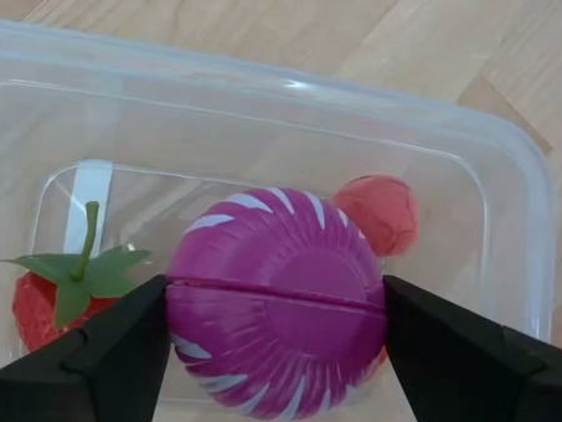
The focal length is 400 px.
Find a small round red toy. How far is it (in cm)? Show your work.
Position in the image: (380, 211)
Endpoints: (357, 178), (413, 245)
Size in pixels = sqrt((413 - 357)^2 + (245 - 178)^2) = 87 px
Physical size ≈ 2.9 cm
Distance from the camera = focal length * physical size / size in pixels = 400 * 2.9 / 87 = 13.3 cm
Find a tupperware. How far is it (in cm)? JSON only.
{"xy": [514, 186], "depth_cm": 17.4}
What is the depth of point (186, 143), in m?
0.150
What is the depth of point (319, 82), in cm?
16.0
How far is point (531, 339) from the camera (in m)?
0.069
